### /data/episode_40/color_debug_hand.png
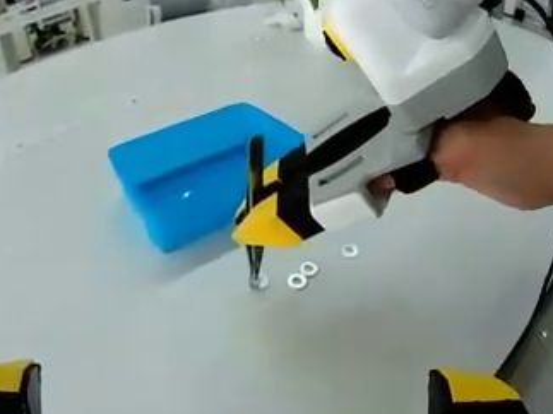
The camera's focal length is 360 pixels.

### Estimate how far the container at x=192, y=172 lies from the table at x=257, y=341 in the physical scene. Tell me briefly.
It's about 21.1 cm.

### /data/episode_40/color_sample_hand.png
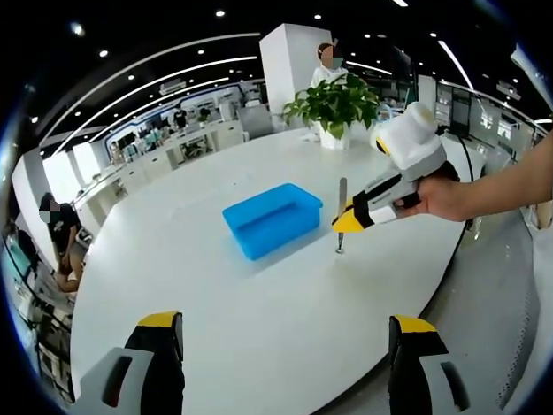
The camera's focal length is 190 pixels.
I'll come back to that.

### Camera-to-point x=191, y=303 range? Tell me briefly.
It's 25.8 cm away.

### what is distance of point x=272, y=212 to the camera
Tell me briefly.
About 42.5 cm from the camera.

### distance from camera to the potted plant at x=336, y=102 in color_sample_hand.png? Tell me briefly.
Close to 56.1 cm.

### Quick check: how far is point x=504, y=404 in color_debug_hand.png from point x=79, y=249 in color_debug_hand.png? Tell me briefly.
Looks like 33.7 cm.

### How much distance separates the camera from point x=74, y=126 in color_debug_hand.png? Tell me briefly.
The camera is 48.6 cm from point x=74, y=126 in color_debug_hand.png.

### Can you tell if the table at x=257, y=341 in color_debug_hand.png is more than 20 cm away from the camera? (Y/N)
Y

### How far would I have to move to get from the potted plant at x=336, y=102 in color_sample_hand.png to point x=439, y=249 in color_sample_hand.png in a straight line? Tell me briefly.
Around 55.7 cm, point to point.

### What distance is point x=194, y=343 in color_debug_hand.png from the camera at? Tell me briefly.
23.9 cm.

